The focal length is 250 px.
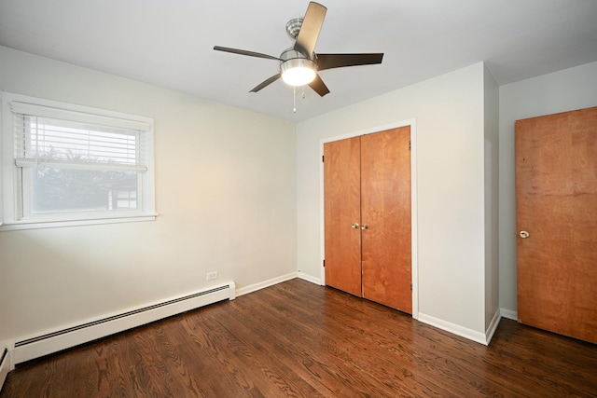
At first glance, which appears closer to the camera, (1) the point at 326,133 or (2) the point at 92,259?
(2) the point at 92,259

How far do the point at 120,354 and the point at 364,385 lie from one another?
2023mm

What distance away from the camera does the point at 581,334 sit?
7.25ft

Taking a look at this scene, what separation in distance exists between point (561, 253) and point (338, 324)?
2213 millimetres

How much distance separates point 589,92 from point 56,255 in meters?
4.99

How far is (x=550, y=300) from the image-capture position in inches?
92.5

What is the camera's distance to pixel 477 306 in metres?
2.27

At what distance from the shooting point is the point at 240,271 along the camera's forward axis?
3355 millimetres

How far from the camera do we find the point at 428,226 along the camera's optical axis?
259 cm

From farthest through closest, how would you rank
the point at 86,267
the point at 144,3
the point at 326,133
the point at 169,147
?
the point at 326,133 > the point at 169,147 > the point at 86,267 > the point at 144,3

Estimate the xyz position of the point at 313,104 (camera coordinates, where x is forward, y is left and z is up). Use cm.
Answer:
(322, -20, 123)

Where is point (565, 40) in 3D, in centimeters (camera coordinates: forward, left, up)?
(189, -205, 122)

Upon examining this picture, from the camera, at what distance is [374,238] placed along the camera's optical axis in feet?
10.0

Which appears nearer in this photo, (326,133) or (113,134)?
(113,134)

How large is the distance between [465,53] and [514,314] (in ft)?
8.78

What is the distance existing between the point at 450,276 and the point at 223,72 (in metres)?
2.98

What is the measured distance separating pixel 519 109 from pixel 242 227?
3461 millimetres

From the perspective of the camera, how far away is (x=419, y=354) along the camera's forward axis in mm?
2074

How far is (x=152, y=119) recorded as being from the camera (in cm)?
265

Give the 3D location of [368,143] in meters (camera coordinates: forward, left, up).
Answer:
(3.06, -0.88, 0.70)

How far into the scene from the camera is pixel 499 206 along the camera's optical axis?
107 inches

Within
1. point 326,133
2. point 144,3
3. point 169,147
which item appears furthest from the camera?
point 326,133

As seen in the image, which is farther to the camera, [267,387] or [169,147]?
[169,147]
